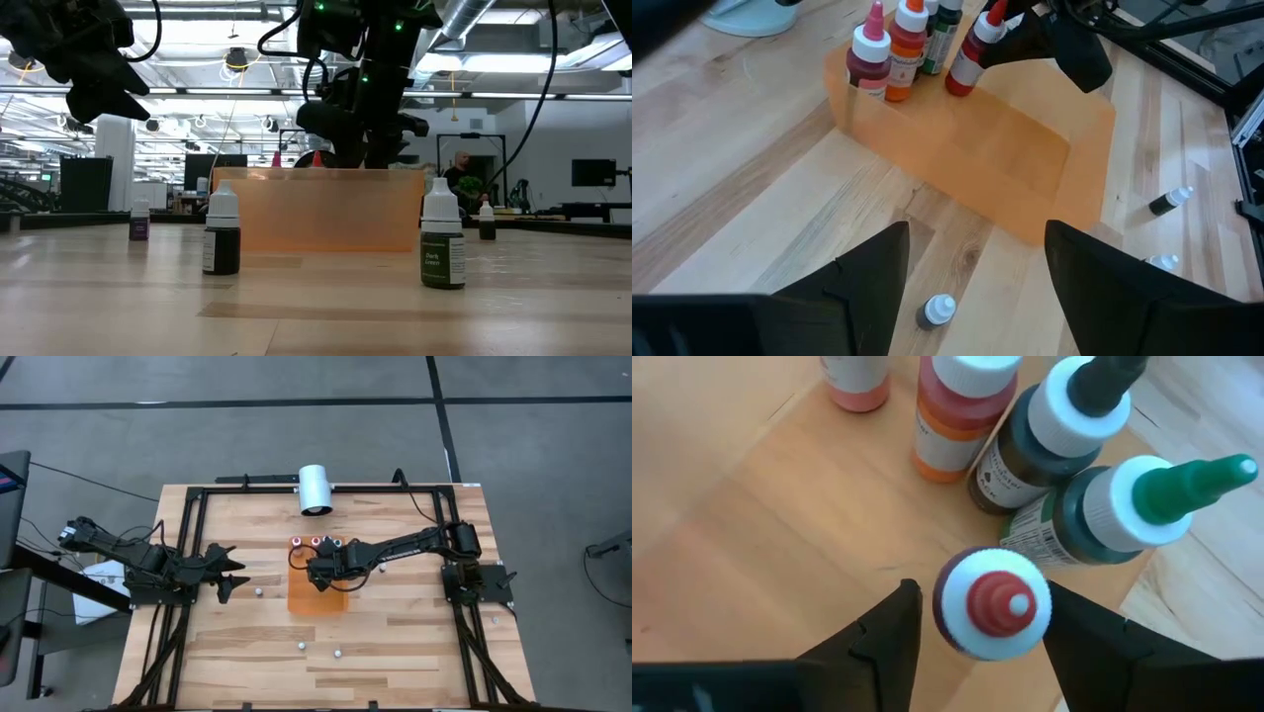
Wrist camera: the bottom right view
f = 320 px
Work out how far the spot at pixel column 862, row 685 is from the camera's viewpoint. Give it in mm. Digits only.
53
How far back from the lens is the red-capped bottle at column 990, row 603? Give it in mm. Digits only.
72
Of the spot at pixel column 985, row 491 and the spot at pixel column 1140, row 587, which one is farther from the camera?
spot at pixel column 1140, row 587
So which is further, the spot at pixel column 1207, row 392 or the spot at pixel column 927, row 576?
spot at pixel column 1207, row 392
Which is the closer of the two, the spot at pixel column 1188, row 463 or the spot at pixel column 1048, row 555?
spot at pixel column 1188, row 463
